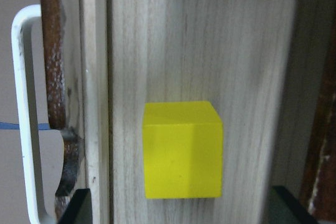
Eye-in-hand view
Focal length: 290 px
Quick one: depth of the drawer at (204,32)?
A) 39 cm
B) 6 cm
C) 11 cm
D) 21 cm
D
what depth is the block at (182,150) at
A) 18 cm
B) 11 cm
A
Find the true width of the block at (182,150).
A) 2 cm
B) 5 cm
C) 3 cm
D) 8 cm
B
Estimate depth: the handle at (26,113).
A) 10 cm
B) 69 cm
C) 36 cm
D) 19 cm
D
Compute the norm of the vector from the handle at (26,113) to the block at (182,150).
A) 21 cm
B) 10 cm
B
